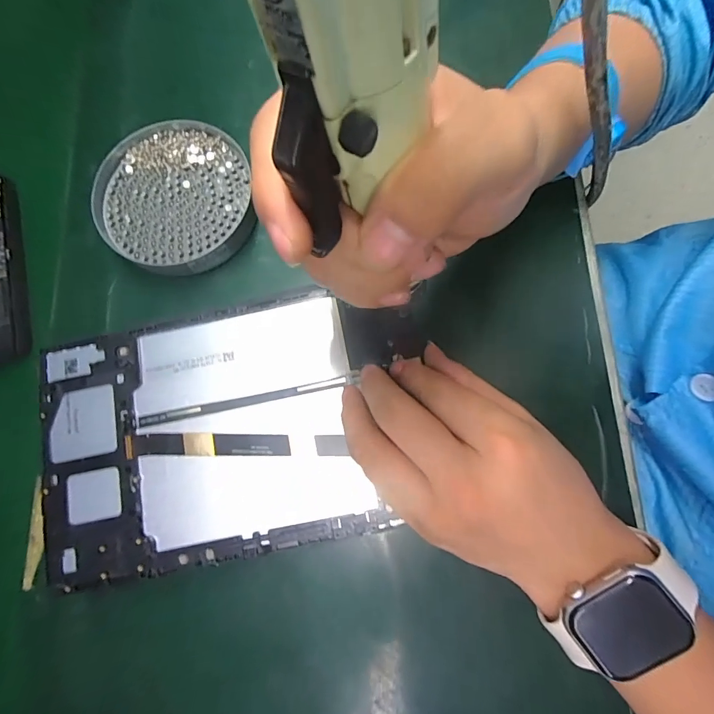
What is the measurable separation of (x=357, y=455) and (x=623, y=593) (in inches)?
5.12

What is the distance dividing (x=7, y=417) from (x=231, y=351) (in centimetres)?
21.1

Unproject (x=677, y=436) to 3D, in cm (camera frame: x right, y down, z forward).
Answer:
(22.5, 5.6, 27.8)

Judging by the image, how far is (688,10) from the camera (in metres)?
0.219

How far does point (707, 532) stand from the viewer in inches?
11.29

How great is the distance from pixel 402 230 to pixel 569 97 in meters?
0.141

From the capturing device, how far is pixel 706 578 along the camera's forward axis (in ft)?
0.909

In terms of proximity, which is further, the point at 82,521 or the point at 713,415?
the point at 713,415

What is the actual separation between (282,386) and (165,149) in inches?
8.12

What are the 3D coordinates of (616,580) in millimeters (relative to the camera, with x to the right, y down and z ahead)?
(115, 99, 176)

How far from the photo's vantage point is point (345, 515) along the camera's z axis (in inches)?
9.09

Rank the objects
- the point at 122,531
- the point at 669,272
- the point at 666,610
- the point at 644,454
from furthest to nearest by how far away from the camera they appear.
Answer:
the point at 669,272 > the point at 644,454 > the point at 122,531 > the point at 666,610

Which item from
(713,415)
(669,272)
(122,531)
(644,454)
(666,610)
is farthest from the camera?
(669,272)

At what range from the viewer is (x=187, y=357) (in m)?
0.254

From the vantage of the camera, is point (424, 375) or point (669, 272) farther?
point (669, 272)

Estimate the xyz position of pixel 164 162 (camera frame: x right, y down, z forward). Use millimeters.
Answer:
(-144, -146, 299)

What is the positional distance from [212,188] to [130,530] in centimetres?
23.7

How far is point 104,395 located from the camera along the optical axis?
0.824ft

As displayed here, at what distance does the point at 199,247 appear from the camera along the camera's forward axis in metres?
0.285

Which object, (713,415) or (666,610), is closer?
(666,610)

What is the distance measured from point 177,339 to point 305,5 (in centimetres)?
22.0

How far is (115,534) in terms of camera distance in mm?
233

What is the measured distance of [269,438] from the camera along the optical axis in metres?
0.241
